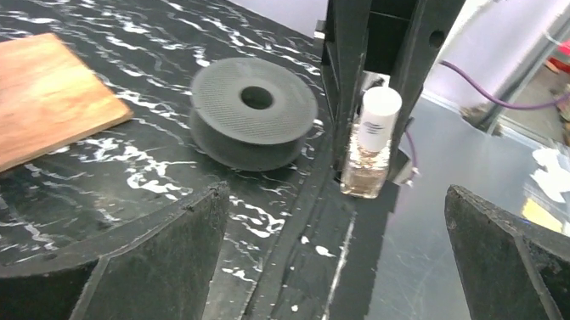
Q: To help a person at the camera spot the grey filament spool, should I tell them it's left or right of the small bottle at <366, 168>?
A: Left
Q: To bring the grey filament spool into the middle of the view after focusing on the small bottle at <366, 168>, should I tell the operator to pan left or right?
A: Left
Q: Dragging both straight at the camera, does the small bottle at <366, 168> reach it after the grey filament spool?
A: No
Q: In top-left-origin pixel coordinates, would checking whether the y of the grey filament spool exceeds the y of the small bottle at <366, 168> return true?
A: No
